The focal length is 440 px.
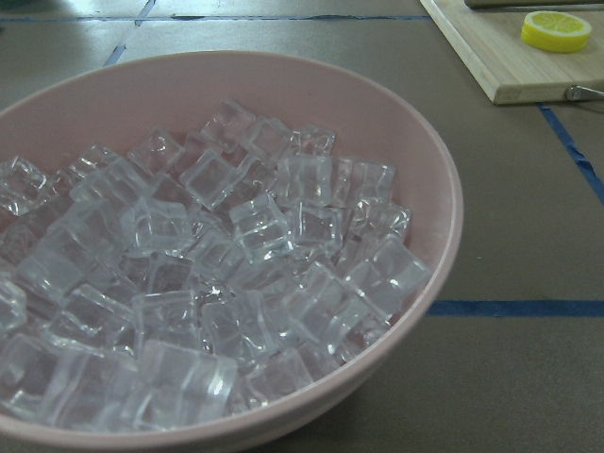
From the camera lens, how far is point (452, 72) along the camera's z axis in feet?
1.362

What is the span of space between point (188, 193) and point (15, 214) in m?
0.073

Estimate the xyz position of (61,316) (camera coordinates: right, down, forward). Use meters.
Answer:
(-0.083, 0.030, 0.150)

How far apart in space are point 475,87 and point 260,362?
0.344m

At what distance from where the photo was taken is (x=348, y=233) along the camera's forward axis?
0.197m

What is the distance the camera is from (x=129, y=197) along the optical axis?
0.201 metres

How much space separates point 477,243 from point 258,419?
0.674 ft

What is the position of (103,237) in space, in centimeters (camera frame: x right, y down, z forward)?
(-8.4, 0.4, 18.6)

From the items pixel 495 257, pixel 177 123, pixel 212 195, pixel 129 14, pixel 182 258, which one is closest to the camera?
pixel 182 258

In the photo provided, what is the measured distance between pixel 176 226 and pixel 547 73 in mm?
352

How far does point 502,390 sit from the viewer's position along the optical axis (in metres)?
0.204

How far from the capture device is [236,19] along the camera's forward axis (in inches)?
19.97

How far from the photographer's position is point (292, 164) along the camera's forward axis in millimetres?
218

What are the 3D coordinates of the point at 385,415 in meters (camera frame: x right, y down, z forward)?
(0.037, 0.084, 0.197)

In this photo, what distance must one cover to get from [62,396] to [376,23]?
1.612 ft

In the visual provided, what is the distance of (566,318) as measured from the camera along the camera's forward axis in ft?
0.755

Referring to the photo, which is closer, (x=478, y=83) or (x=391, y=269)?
(x=391, y=269)

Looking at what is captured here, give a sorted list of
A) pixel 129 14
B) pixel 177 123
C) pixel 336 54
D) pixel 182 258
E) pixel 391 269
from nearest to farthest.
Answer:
1. pixel 391 269
2. pixel 182 258
3. pixel 177 123
4. pixel 336 54
5. pixel 129 14

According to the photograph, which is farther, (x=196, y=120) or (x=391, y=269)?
(x=196, y=120)

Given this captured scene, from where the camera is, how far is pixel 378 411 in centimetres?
19.8

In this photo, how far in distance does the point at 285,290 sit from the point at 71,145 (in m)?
0.132

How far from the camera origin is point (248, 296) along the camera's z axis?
16.5 cm
